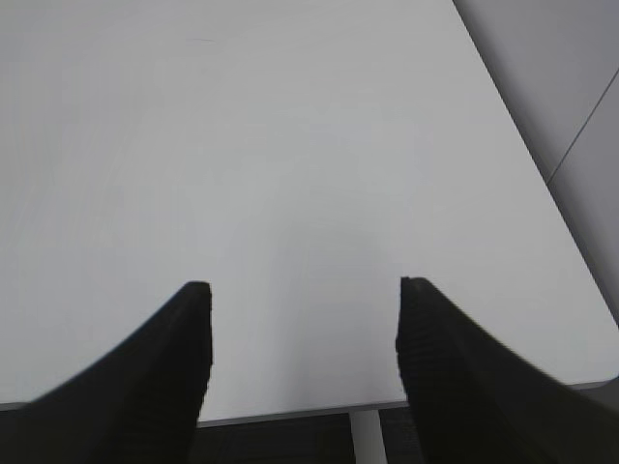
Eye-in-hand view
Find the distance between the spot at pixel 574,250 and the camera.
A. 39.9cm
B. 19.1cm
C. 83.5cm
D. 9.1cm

A. 39.9cm

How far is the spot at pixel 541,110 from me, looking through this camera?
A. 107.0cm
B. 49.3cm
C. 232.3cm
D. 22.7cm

B. 49.3cm

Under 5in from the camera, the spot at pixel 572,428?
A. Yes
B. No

A. Yes

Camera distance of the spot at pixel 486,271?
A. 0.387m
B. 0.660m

A. 0.387m

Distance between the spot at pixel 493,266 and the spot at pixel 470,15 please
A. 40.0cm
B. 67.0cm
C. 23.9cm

A. 40.0cm

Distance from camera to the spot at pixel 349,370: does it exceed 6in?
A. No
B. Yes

B. Yes

